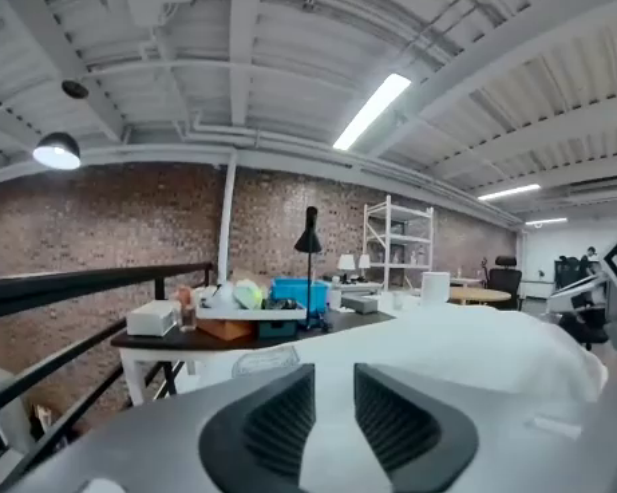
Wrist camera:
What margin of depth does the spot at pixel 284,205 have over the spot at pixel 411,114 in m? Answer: 1.21 m.
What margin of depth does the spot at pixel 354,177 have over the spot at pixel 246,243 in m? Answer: 0.49 m.
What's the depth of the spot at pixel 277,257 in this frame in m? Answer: 2.92 m.
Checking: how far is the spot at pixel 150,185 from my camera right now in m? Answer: Roughly 2.56 m from the viewpoint.
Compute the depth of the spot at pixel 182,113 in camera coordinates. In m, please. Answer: It's about 2.11 m away.
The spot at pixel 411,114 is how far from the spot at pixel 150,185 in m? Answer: I'd say 3.45 m.
